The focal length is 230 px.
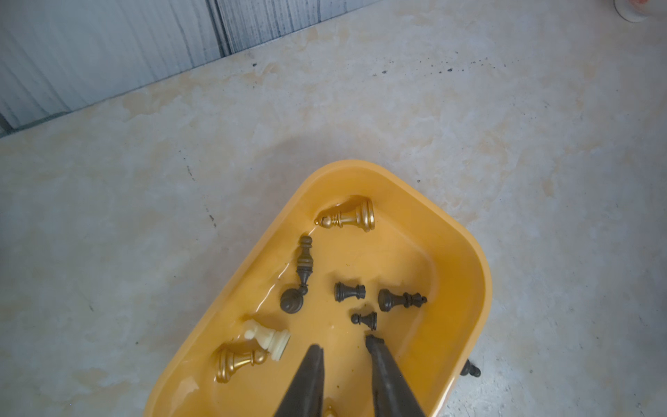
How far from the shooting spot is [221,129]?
0.246m

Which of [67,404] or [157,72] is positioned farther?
[157,72]

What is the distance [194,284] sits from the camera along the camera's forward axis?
0.217 m

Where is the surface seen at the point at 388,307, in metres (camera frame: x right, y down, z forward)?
(0.044, 0.076, 0.208)

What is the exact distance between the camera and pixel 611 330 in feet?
0.779

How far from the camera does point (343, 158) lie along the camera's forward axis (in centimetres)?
24.9

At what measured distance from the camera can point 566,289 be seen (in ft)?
0.791

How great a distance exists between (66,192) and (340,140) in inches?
10.70

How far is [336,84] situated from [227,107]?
0.123 meters

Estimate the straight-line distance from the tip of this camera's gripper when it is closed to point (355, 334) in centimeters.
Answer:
13.3

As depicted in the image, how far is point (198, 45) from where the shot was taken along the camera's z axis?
0.248m

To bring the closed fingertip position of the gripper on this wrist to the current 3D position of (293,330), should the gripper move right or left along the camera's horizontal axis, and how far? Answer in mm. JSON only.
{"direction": "left", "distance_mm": 42}

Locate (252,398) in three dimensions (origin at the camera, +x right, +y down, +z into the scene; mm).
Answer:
(-75, 147, 201)

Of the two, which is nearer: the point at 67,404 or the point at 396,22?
the point at 67,404

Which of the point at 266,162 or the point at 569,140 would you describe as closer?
the point at 266,162

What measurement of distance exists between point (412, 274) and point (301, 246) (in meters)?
0.112

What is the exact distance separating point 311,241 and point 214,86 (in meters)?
0.194

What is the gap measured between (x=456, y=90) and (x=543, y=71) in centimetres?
11.9

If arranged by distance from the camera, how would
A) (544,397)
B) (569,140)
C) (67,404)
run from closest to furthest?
(67,404)
(544,397)
(569,140)

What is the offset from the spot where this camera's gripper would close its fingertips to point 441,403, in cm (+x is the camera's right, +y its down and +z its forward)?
(6.8, 6.6, 5.9)

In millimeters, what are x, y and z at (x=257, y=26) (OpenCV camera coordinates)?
(-91, -199, 261)

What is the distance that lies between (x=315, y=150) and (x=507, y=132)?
0.723 ft

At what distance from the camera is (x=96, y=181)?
0.749 feet

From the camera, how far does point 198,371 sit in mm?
184

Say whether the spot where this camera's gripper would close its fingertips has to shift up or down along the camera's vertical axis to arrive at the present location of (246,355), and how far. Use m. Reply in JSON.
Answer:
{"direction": "down", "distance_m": 0.061}

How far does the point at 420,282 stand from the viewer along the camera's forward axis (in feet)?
0.749

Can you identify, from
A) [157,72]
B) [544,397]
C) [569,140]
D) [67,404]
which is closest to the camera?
[67,404]
